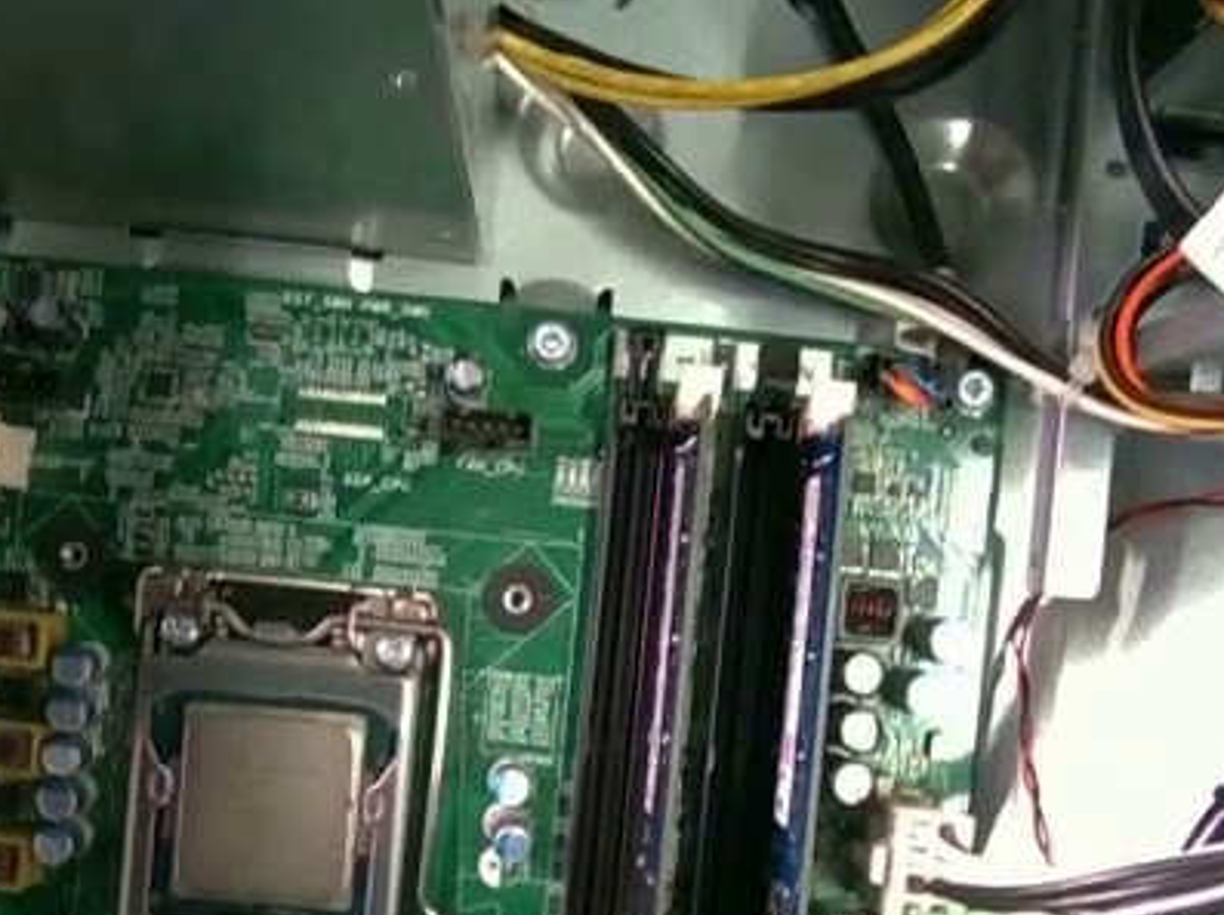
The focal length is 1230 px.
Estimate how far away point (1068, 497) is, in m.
0.22
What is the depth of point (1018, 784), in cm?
22.2
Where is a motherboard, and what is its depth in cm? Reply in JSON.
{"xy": [186, 716], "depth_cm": 20.1}
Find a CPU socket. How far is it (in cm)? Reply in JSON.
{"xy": [288, 697], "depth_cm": 20.2}
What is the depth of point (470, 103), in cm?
16.7
